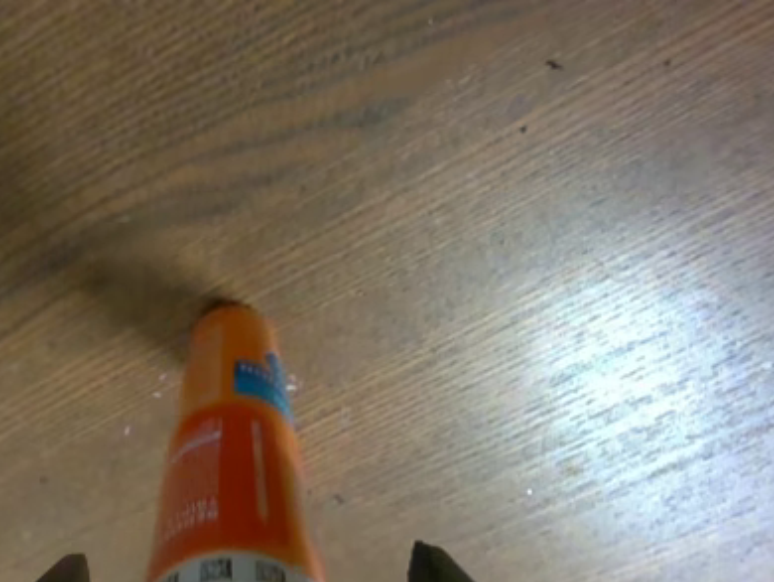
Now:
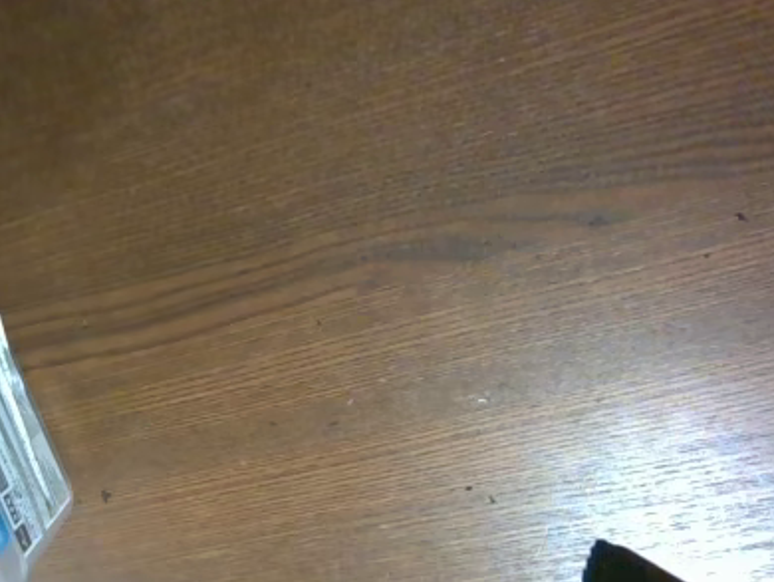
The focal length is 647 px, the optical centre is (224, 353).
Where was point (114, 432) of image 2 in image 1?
out of view
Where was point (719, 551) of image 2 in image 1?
[623, 487]
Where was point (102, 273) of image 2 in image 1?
out of view
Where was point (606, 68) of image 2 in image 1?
out of view
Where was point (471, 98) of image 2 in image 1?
out of view
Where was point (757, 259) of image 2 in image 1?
[588, 117]
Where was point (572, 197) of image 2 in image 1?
[325, 93]
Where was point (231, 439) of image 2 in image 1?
[1, 511]
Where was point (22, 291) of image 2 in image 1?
out of view
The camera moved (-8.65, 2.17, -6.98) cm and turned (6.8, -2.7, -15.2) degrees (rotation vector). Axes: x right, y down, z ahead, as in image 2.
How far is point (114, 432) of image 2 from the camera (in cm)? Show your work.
Match in image 1: out of view, so can't triangulate
Depth ≈ 29.9 cm
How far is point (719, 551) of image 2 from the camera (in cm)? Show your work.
Match in image 1: (623, 487)
Lens distortion: small
With the camera's turn undone = (623, 487) rotated by (-6.8, 2.7, 15.2) degrees = (621, 687)
Parallax in y = 687 - 551 = 136 px
Pixels from centre = 687 - 353 = 334 px
Depth = (focal length · move down - pixels from centre · move ahead) / parallax = (647 · 2.17 - 334 · (-6.98)) / 136 = (1403.99 - (-2331.32)) / 136 = 3735.31 / 136 = 27.5 cm
